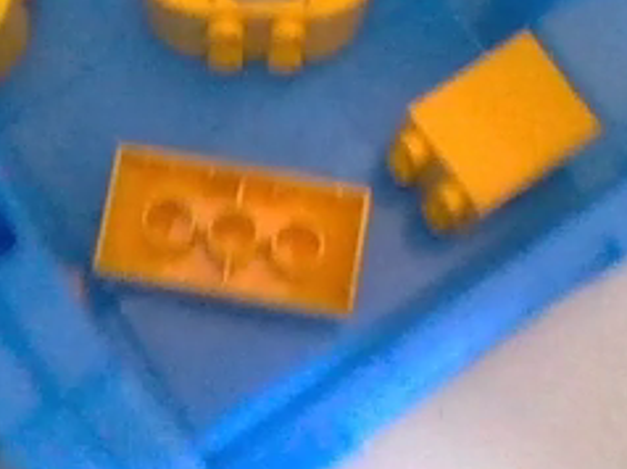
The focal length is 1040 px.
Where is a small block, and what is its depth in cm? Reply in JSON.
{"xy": [496, 125], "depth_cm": 25.4}
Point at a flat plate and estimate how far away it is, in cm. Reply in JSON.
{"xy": [233, 230], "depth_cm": 25.7}
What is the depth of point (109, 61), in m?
0.283
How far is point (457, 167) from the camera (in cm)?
25.1
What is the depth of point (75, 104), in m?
0.280
